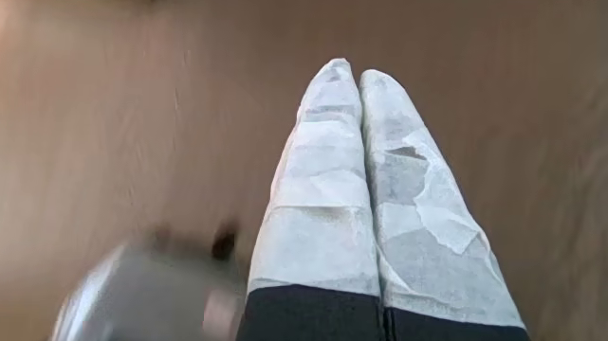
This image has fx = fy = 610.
<question>Depth to point (359, 10), please. Answer in cm. Roughly is fine.</question>
<answer>79 centimeters.</answer>
<question>Depth-wise, which is further back, point (554, 336) or point (123, 7)?</question>
<answer>Point (123, 7) sits farther back.</answer>
<question>depth from camera for point (195, 50)
Answer in cm. Roughly is fine.</question>
<answer>Approximately 92 centimeters.</answer>
<question>Who's farther from the camera here, point (30, 109) or point (534, 304)?</question>
<answer>Point (30, 109) is deeper.</answer>
<question>Can you tell how far point (44, 292) is from the camera in cm? Roughly is fine.</question>
<answer>About 105 centimeters.</answer>
